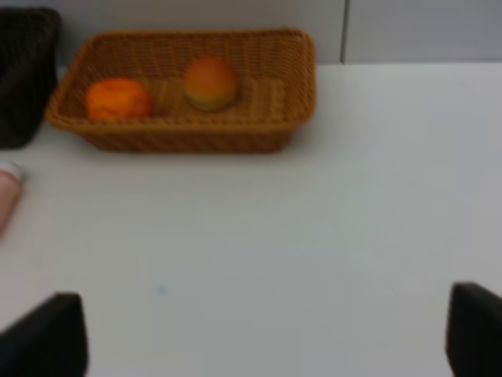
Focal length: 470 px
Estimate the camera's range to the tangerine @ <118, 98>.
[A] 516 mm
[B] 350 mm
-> [A]
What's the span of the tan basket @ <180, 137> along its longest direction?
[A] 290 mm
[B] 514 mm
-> [A]
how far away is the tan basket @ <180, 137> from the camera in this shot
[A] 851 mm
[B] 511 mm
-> [B]
